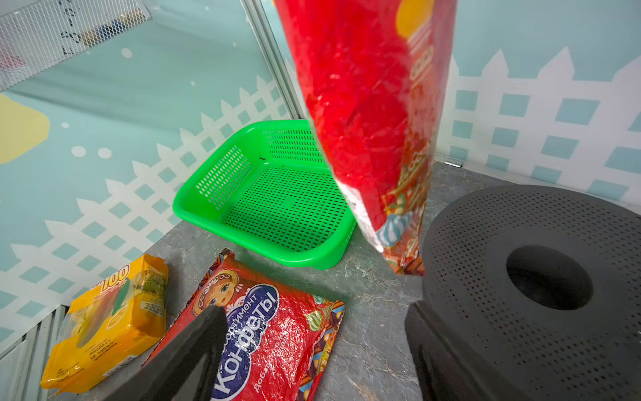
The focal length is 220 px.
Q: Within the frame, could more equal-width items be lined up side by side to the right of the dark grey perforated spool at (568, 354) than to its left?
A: No
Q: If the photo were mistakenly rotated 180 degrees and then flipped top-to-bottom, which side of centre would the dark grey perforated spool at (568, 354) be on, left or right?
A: Left
